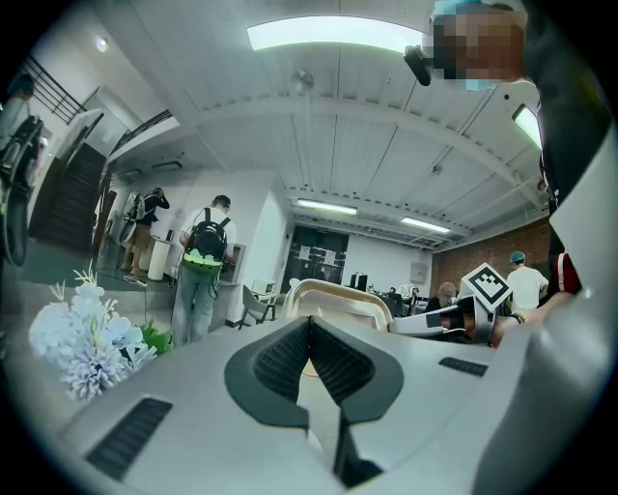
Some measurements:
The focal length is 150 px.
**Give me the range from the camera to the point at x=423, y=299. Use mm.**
4139 mm

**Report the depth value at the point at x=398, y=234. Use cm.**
448.8 cm

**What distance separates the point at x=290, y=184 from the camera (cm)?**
321.4 cm

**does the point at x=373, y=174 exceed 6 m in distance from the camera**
No

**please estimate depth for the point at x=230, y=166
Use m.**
2.686 m

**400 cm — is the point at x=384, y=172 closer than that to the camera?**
Yes

